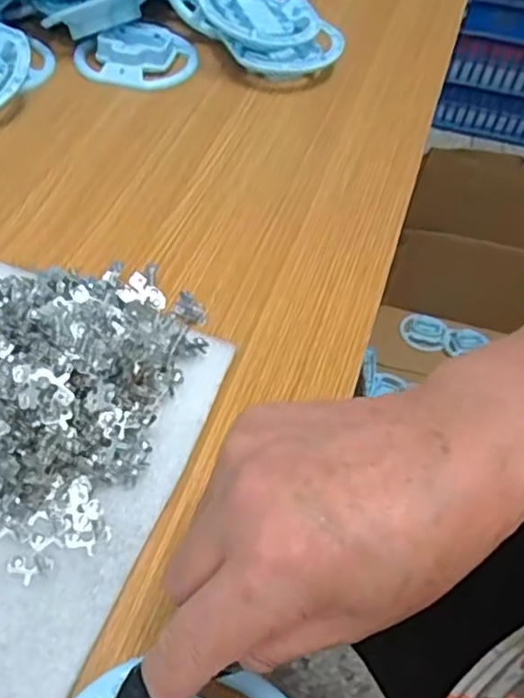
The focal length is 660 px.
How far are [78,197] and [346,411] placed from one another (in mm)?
318

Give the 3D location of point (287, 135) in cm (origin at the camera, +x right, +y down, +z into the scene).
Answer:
(1.8, -16.6, 55.6)

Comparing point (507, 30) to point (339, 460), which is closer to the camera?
point (339, 460)

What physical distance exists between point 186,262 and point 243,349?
85 mm

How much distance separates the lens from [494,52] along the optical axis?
1.815 metres

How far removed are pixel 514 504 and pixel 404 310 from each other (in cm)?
132.1

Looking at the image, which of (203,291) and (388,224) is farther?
(388,224)

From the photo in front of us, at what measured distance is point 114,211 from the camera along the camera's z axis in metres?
0.470

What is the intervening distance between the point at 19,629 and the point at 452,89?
1.940 metres

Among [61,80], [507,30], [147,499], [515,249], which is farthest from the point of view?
[507,30]

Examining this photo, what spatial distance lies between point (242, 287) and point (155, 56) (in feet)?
0.882

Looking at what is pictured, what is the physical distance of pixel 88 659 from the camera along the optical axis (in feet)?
0.829

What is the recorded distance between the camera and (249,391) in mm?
367

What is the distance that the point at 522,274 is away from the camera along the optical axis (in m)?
1.426

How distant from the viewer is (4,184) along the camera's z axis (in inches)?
18.71

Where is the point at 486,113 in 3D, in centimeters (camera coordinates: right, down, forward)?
(59.8, -62.5, 197.4)

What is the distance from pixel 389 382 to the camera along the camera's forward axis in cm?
138.9

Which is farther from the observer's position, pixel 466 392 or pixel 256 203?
pixel 256 203

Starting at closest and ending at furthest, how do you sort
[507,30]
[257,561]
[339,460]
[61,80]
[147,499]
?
[257,561] < [339,460] < [147,499] < [61,80] < [507,30]

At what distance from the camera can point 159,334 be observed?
367mm

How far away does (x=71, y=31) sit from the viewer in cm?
59.1

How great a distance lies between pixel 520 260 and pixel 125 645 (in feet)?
4.279

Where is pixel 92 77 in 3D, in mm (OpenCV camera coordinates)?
(-143, -224, 574)
